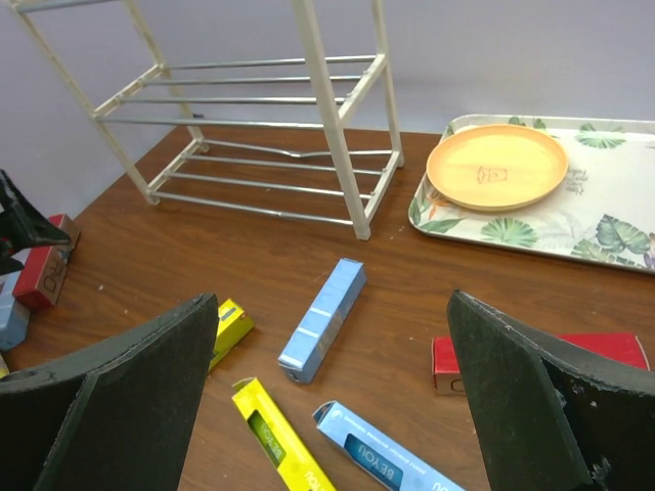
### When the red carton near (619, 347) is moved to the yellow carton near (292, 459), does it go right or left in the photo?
left

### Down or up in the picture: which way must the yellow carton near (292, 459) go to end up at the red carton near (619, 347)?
up

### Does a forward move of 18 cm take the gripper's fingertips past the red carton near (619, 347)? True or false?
true

